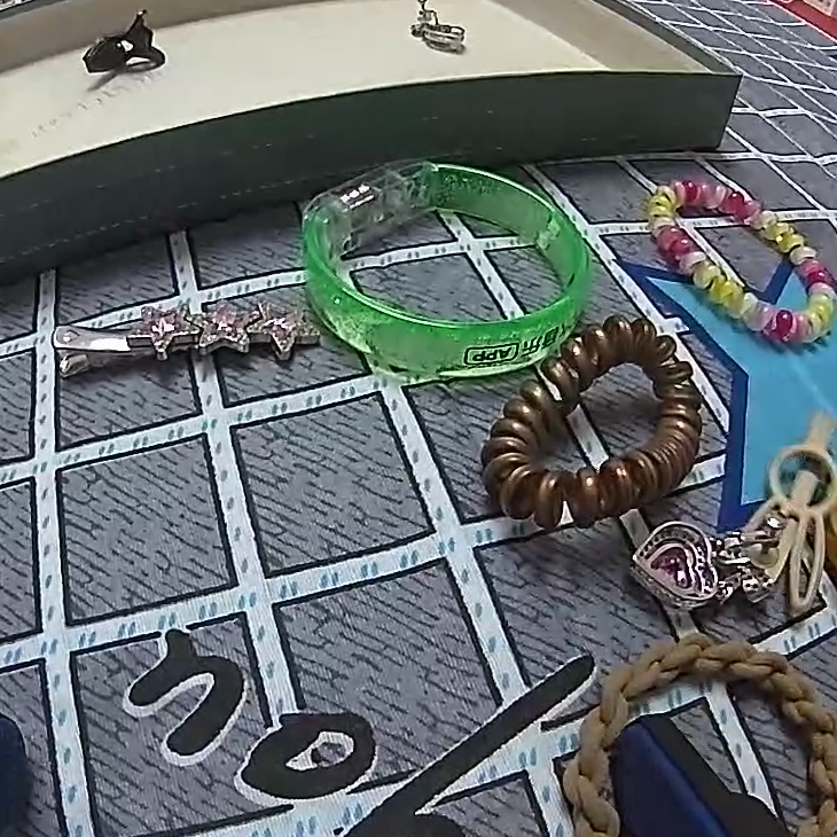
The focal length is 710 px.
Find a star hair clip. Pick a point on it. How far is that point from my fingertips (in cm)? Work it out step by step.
Where the fingertips would meet: pixel (316, 698), depth ≈ 13.1 cm
Star hair clip: pixel (196, 331), depth ≈ 15.8 cm
Forward = object depth − fingertip depth = 15.8 − 13.1 = 2.7 cm
Right of the fingertips ≈ -2.8 cm
Down from the fingertips ≈ -7.7 cm
Distance = √(forward² + right² + down²) = √(2.7² + (-2.8)² + (-7.7)²) = 8.6 cm
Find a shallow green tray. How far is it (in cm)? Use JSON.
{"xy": [311, 108], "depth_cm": 16.9}
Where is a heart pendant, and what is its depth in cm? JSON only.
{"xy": [678, 566], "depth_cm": 12.5}
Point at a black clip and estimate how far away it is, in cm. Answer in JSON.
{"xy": [122, 51], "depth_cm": 24.9}
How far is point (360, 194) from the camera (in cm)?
17.6
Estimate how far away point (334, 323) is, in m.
0.163
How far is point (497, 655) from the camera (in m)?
0.122
